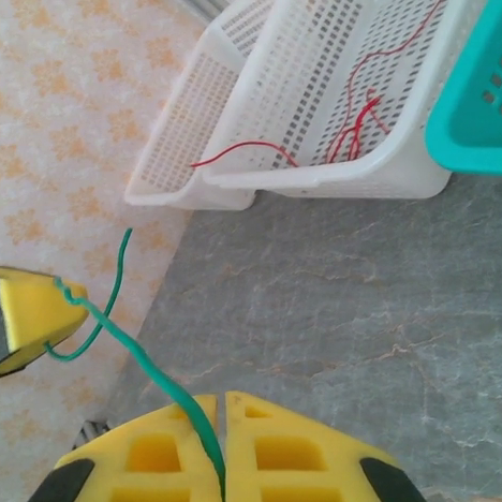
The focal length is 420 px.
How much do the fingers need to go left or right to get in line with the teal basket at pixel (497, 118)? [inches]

Right 5.9 in.

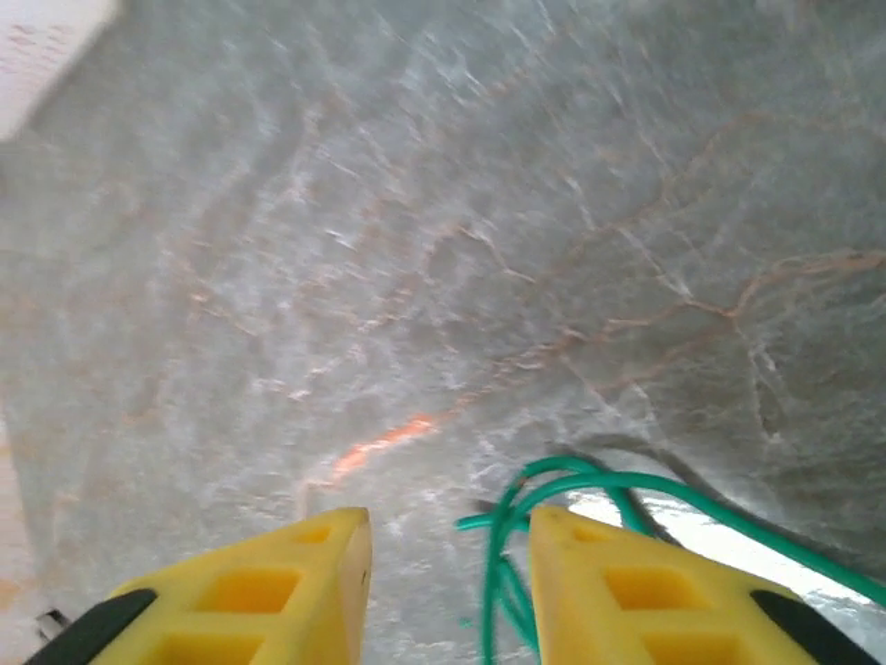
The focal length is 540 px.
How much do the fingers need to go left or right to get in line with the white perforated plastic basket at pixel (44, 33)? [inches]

Left 6.5 in.

